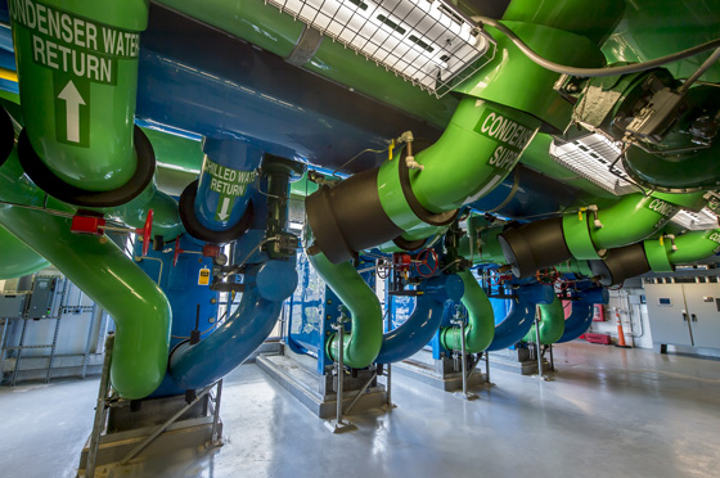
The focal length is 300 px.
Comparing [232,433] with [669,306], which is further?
[669,306]

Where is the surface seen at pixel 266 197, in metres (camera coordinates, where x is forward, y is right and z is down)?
(2.12, -0.67, -0.30)

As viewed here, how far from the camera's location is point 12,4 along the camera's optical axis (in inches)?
27.1

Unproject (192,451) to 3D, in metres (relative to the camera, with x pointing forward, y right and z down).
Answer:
(2.34, -1.35, 1.71)

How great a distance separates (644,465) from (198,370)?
3464mm

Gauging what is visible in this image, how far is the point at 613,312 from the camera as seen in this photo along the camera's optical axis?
9241mm

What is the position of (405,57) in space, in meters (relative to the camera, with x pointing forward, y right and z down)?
(0.96, 0.15, -0.58)

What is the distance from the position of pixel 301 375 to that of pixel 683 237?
15.2 feet

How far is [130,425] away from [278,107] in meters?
2.78

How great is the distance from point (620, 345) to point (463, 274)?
8.81 meters

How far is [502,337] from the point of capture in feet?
13.5

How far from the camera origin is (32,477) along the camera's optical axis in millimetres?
1976

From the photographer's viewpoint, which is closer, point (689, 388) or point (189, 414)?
point (189, 414)

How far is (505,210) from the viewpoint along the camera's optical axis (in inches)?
105

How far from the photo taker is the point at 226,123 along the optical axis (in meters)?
1.28

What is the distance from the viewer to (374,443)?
256 centimetres

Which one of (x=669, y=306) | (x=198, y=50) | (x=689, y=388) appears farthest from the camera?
(x=669, y=306)

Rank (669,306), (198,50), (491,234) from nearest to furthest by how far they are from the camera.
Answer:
(198,50) < (491,234) < (669,306)

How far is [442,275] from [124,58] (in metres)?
2.80

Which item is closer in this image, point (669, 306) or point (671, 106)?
point (671, 106)

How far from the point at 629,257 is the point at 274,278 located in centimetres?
350

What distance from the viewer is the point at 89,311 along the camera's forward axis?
4.72m

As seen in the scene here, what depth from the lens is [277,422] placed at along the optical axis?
2.96m
